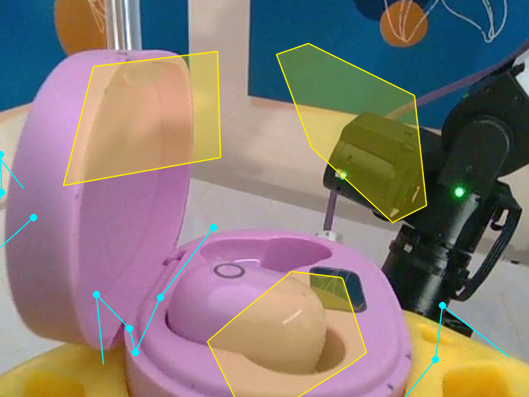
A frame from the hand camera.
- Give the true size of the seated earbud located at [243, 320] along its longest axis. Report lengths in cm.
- Around 2.0 centimetres long.
